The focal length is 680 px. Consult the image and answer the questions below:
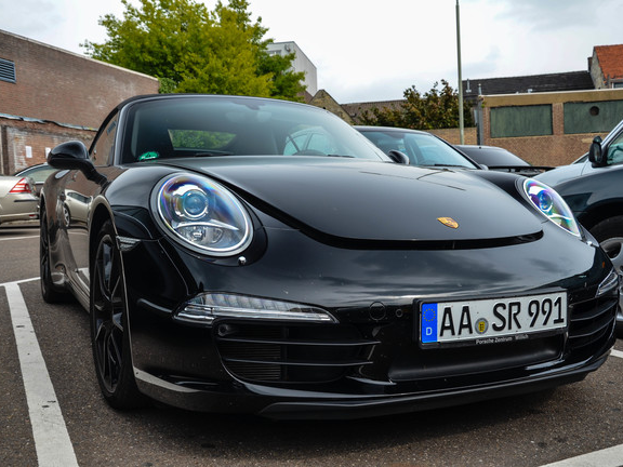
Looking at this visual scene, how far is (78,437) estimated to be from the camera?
219 centimetres

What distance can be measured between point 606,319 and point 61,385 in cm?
212

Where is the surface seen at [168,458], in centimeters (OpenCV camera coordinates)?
(-43, 67, 202)

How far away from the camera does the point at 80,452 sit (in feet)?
6.78

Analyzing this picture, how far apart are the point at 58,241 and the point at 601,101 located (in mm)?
31219

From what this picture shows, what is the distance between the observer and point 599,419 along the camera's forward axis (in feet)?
7.61

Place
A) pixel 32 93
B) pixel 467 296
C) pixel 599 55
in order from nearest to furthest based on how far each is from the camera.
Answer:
pixel 467 296 → pixel 32 93 → pixel 599 55

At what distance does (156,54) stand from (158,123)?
34.6 metres

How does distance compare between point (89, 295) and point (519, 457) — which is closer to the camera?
point (519, 457)

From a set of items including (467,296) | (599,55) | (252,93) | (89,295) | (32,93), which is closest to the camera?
(467,296)

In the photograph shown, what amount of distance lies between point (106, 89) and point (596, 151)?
86.1ft

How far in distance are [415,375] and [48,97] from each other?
24642 millimetres

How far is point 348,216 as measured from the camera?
2.20 meters

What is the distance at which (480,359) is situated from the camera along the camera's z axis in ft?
6.74

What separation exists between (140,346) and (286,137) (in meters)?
1.51

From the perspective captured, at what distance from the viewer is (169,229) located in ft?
6.85

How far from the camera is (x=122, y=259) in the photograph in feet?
7.24

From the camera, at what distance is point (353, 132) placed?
3675mm

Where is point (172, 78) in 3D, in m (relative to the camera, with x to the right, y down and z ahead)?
(-7.22, -8.07, 35.29)

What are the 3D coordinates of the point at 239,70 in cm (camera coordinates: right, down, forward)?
(-312, -707, 2949)

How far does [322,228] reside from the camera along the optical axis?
6.93 ft

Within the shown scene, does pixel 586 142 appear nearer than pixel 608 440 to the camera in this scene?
No

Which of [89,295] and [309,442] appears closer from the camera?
[309,442]
